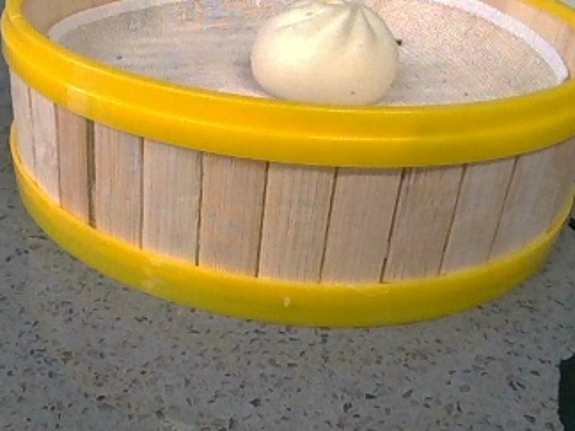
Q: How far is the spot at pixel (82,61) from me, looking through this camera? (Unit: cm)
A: 19cm
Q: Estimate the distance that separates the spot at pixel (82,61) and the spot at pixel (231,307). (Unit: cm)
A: 8cm
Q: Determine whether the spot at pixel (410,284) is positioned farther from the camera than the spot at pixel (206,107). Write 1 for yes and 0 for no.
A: 1
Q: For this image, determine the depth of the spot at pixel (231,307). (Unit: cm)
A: 21cm
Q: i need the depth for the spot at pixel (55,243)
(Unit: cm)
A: 23cm
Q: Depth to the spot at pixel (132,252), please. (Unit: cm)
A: 21cm
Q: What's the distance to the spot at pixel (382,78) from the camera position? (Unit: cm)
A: 28cm
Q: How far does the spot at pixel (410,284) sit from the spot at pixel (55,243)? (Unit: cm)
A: 11cm
